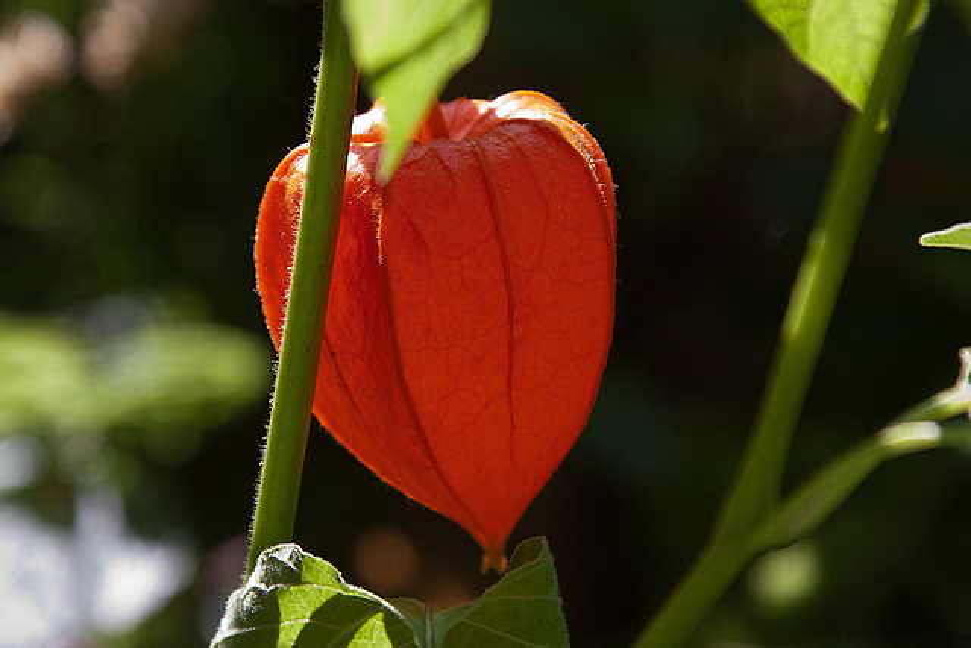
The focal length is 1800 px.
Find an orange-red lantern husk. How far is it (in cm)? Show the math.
Location: (461, 301)
Opposite edges: (466, 100), (489, 565)
Size in the image = sqrt((489 - 466)^2 + (565 - 100)^2) = 466 px
Physical size: about 5.4 cm
Distance from the camera = focal length * physical size / size in the image = 1800 * 5.4 / 466 = 20.9 cm
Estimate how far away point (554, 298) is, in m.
0.208
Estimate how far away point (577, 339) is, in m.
0.210
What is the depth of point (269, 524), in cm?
19.7
